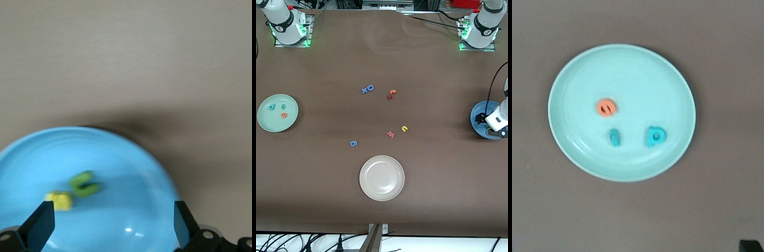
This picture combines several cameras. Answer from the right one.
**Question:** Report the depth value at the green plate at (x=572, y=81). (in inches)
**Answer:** 20.6 inches

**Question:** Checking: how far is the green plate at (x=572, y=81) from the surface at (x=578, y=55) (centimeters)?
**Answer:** 4.7 centimeters

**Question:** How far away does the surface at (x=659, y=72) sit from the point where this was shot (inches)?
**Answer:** 20.1 inches

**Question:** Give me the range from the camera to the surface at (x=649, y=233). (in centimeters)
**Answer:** 62.6 centimeters

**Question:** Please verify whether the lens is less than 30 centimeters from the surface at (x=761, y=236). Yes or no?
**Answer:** no

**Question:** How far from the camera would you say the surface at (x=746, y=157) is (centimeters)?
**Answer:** 55.6 centimeters

